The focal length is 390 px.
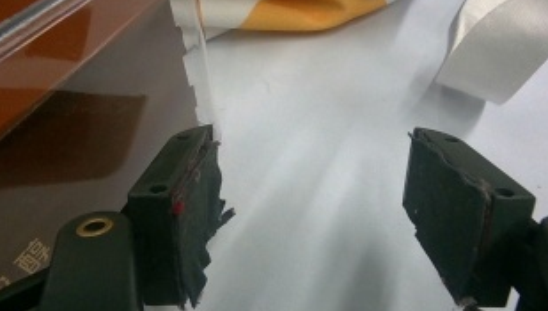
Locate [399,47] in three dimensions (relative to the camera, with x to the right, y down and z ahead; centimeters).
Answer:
(5.8, -5.0, 17.5)

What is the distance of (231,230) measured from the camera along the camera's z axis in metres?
0.123

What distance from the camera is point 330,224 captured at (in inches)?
4.88

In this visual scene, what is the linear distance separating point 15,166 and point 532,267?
0.093 meters

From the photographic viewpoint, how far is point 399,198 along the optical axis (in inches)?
5.11

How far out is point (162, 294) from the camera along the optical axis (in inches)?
2.53

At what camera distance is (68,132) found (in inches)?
3.23

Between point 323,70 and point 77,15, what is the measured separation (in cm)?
10.3

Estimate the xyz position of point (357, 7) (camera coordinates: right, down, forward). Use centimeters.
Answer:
(3.7, -6.6, 16.9)

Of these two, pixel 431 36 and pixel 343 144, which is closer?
pixel 343 144

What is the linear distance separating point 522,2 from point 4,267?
149mm

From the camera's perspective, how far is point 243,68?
166 mm

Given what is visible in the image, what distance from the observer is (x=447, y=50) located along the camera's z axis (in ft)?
0.566

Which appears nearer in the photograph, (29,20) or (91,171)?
(29,20)

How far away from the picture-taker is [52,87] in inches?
2.95

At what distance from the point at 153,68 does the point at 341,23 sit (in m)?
0.104

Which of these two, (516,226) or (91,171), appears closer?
(516,226)
